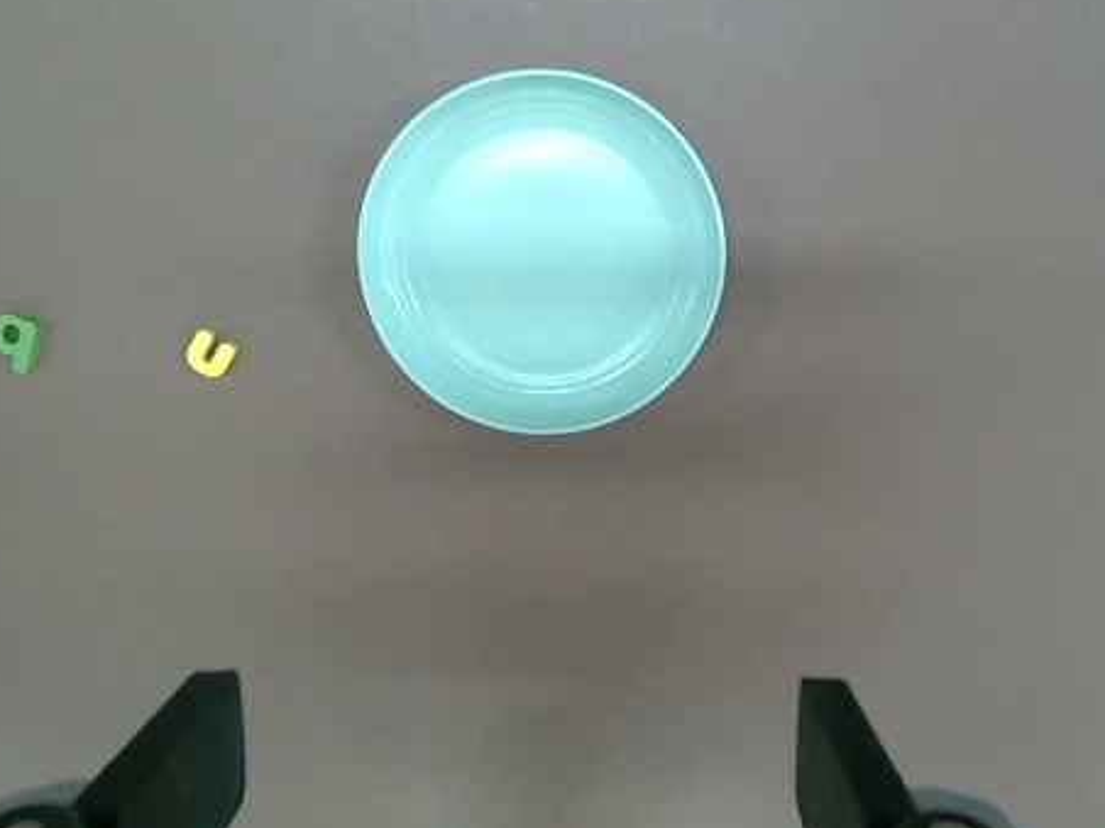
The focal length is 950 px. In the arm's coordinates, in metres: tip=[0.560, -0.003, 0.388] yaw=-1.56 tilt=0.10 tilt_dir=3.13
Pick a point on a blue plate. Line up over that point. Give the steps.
Blue plate: at (541, 225)
Where the gripper would land: (568, 317)
Error right in the image ≈ -0.013 m
Error up in the image ≈ 0.052 m
Image right, in the arm's axes = (cos(yaw), sin(yaw)) = (cos(-1.56), sin(-1.56)) = (0.011, -1.000)
Image up, in the arm's axes = (-sin(yaw), cos(yaw)) = (1.000, 0.011)
Move = error right * image right + error up * image up = -0.013 * (0.011, -1.000) + 0.052 * (1.000, 0.011) = (0.052, 0.014) m
Goal = tip + move = (0.560, -0.003) + (0.052, 0.014) = (0.612, 0.011) m
Length of the move = sqrt(0.052^2 + 0.014^2) = 0.054 m
Lined up to begin with (within 0.02 m)? 0.054 >= 0.02, so no
